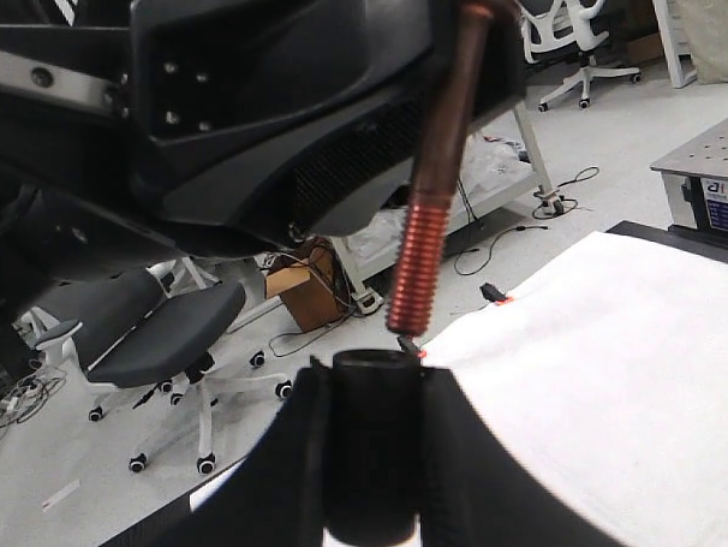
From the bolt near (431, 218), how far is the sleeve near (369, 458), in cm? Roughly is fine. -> Around 4 centimetres
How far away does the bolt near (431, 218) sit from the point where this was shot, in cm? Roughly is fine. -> Around 11 centimetres
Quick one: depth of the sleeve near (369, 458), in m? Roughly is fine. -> Around 0.11 metres
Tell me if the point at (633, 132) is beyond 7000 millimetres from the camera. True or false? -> False
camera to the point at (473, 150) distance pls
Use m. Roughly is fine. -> Around 2.76 metres
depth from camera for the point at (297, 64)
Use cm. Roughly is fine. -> Around 11 centimetres
